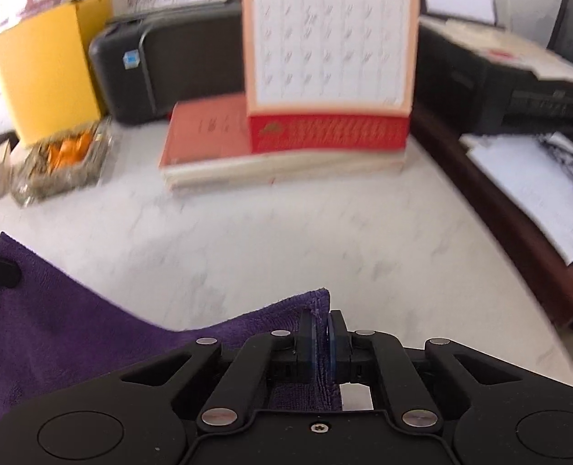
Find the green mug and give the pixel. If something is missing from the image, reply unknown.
unknown
distance from camera to the red desk calendar? Use a full sentence. If something is missing from the image, reply unknown.
The red desk calendar is at a depth of 28.2 centimetres.
quick q: the spot at pixel (356, 253) under 20 centimetres from the cam?
No.
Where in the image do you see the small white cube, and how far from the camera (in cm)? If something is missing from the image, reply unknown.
unknown
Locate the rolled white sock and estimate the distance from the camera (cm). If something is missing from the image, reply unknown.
unknown
